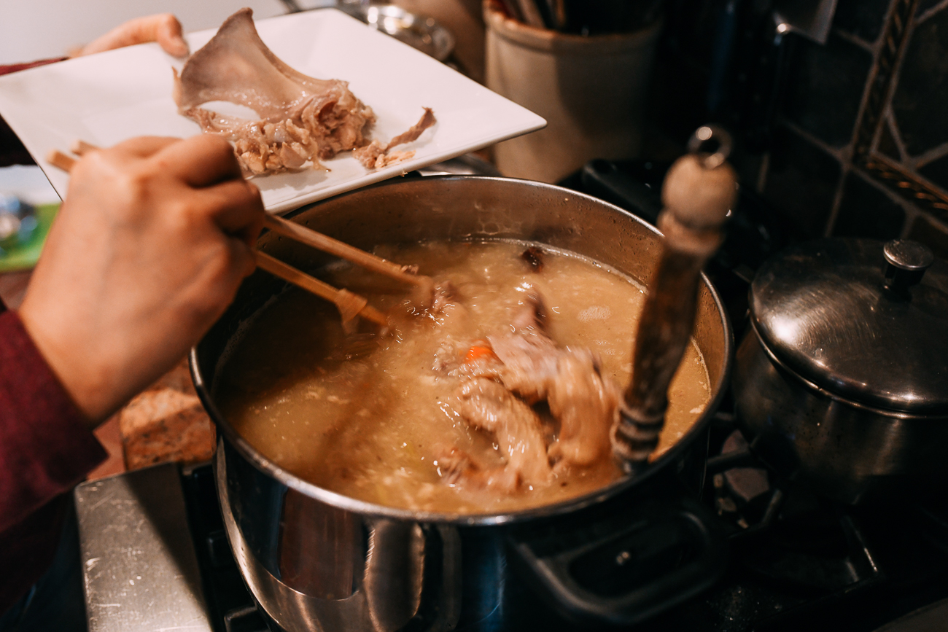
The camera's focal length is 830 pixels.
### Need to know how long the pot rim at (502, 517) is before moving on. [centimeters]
24.6cm

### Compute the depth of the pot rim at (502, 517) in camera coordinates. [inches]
15.6in

